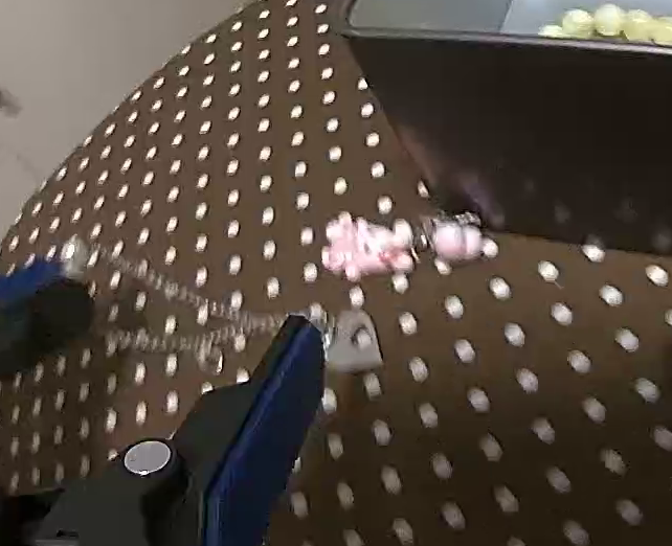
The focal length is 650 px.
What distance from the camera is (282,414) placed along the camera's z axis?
103mm

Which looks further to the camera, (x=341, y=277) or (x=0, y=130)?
(x=0, y=130)

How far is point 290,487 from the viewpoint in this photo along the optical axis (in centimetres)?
15.3

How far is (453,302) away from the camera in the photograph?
156mm

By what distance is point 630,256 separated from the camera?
14.1cm

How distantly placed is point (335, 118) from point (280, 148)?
0.066 ft

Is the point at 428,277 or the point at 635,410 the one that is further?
the point at 428,277

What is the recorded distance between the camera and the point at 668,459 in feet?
0.39

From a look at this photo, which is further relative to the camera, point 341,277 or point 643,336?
point 341,277

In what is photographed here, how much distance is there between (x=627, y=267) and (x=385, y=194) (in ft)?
0.23

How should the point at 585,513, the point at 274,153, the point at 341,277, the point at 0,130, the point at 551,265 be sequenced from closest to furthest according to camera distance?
the point at 585,513 < the point at 551,265 < the point at 341,277 < the point at 274,153 < the point at 0,130

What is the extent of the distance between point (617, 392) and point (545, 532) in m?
0.03

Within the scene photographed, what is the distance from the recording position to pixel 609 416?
5.05 inches

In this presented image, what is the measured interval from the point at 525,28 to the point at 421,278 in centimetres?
8.3

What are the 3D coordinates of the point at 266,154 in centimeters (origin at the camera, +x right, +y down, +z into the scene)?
(-2.3, -3.7, 20.7)

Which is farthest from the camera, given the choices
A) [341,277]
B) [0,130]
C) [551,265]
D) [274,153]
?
[0,130]

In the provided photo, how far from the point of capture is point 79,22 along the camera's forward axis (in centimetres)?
77.9

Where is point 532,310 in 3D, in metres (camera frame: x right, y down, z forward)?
(0.045, 0.009, 0.146)

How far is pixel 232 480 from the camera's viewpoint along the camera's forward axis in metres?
0.08

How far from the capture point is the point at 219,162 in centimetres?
21.2

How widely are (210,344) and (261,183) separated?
53mm

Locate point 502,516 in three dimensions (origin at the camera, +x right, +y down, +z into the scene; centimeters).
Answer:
(3.3, 5.3, 12.9)

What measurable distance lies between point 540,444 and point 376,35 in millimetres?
91
